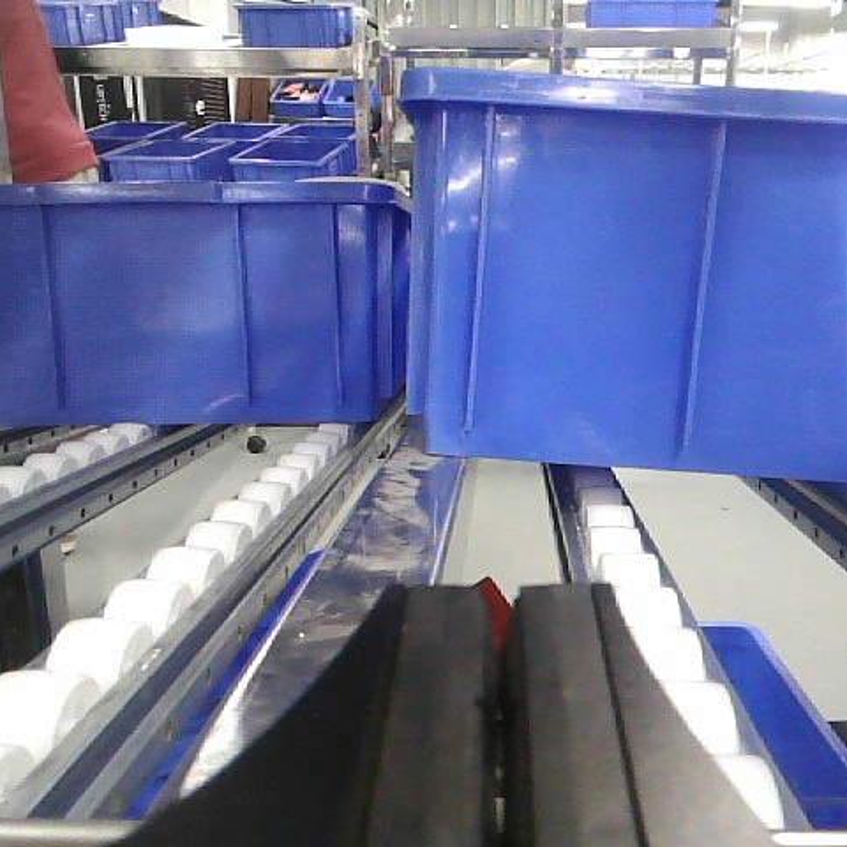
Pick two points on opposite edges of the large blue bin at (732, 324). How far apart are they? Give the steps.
True span ≈ 17.2 cm
Edges: (722, 472), (748, 90)
Span in pixels = √((748 − 722)² + (472 − 90)²) = 383 px
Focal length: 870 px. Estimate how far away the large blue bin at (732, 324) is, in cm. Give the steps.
Distance from the camera = focal length × true span / span in pixels = 870 × 17.2 / 383 = 39.1 cm
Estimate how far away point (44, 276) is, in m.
0.611
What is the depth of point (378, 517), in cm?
40.8
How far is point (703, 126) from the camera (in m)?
0.374
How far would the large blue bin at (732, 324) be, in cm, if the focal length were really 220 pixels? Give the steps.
Distance from the camera = focal length × true span / span in pixels = 220 × 17.2 / 383 = 9.9 cm
